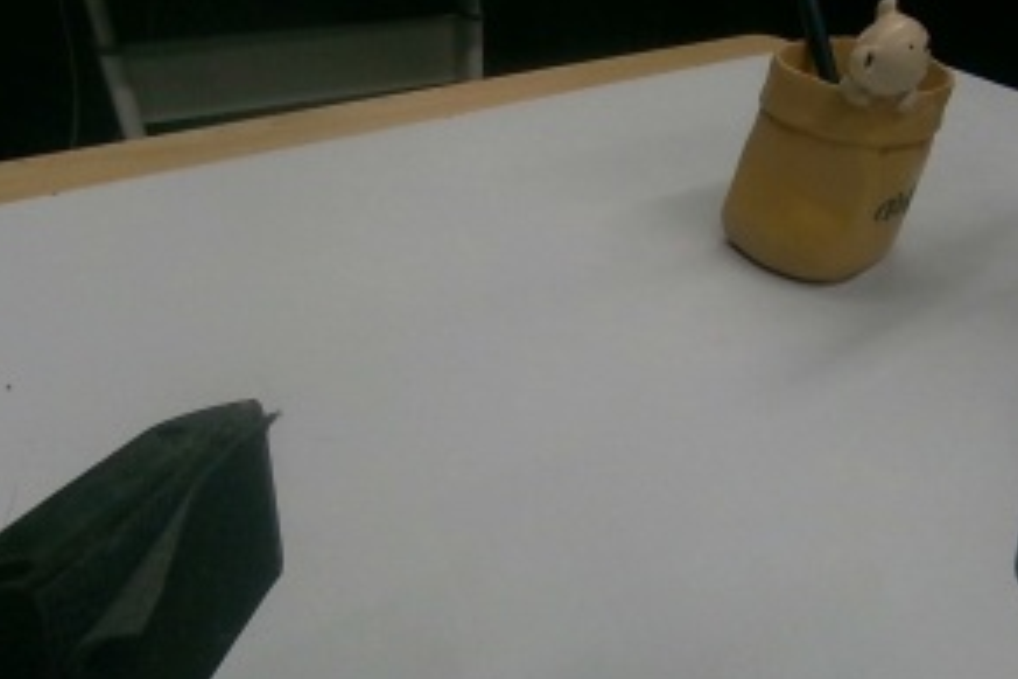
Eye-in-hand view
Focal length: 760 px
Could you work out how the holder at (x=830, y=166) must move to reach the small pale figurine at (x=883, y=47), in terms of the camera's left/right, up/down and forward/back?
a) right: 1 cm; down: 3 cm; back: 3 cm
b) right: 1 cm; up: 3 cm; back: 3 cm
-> b) right: 1 cm; up: 3 cm; back: 3 cm
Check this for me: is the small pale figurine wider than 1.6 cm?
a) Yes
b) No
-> a) Yes
